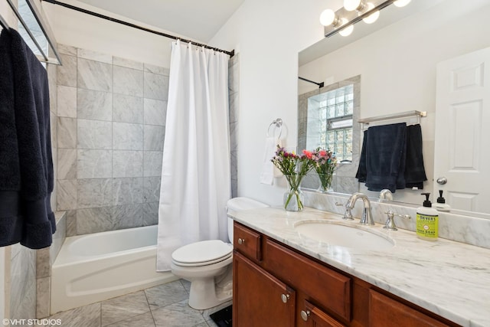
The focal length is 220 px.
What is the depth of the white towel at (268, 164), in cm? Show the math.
Opposite edges: (274, 137), (270, 184)
Physical size ~ 36.9 cm
Size in pixels = sqrt((274 - 270)**2 + (184 - 137)**2) = 47 px
Distance from the camera = focal length * physical size / size in pixels = 220 * 36.9 / 47 = 172.7 cm
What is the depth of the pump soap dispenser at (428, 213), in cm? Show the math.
Opposite edges: (427, 192), (427, 239)
Physical size ~ 18.3 cm
Size in pixels = 239 - 192 = 47 px
Distance from the camera = focal length * physical size / size in pixels = 220 * 18.3 / 47 = 85.7 cm
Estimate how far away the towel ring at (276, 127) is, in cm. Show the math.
Opposite edges: (278, 117), (278, 138)
Physical size ~ 15.9 cm
Size in pixels = 138 - 117 = 21 px
Distance from the camera = focal length * physical size / size in pixels = 220 * 15.9 / 21 = 166.6 cm
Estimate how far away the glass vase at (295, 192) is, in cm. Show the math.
Opposite edges: (294, 174), (294, 211)
Physical size ~ 22.7 cm
Size in pixels = 211 - 174 = 37 px
Distance from the camera = focal length * physical size / size in pixels = 220 * 22.7 / 37 = 135.0 cm
